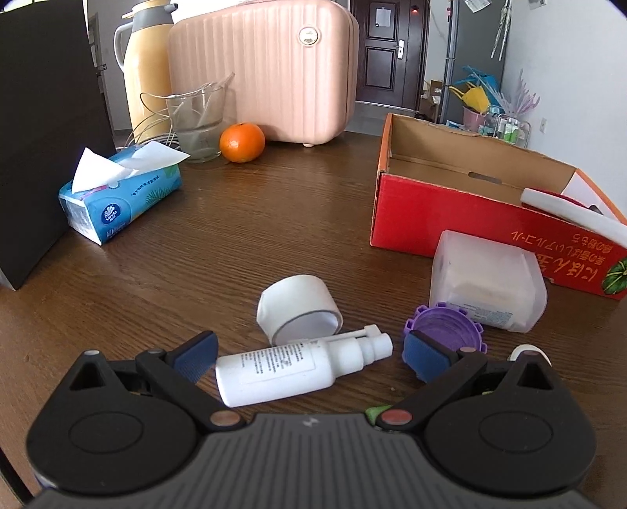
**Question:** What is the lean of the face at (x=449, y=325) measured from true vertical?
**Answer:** 76 degrees.

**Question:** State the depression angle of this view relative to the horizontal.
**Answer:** 41 degrees.

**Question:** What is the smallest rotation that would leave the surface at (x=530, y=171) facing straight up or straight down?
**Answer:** 89 degrees.

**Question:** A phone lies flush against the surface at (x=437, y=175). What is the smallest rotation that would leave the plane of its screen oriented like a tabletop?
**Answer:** 2 degrees.

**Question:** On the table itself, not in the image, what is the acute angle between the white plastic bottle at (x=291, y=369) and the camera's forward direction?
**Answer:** 74 degrees.

